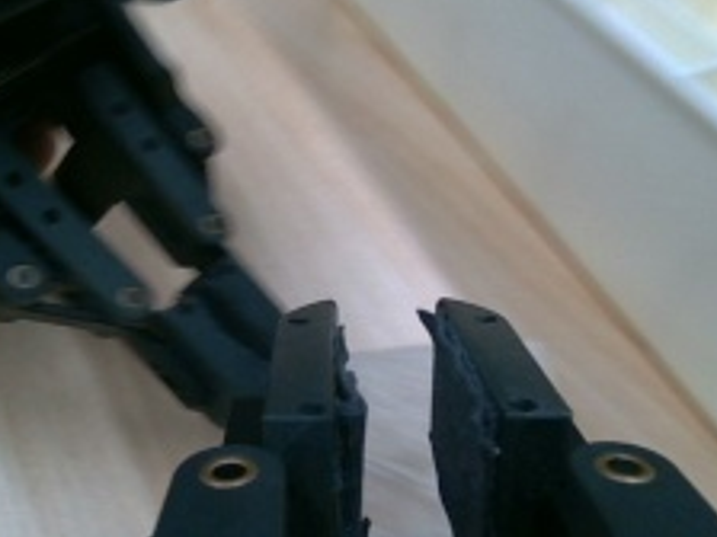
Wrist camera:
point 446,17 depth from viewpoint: 24.3 centimeters
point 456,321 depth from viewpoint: 9.1 centimeters
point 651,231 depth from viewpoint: 18.8 centimeters
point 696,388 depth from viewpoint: 19.3 centimeters
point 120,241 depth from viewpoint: 22.0 centimeters
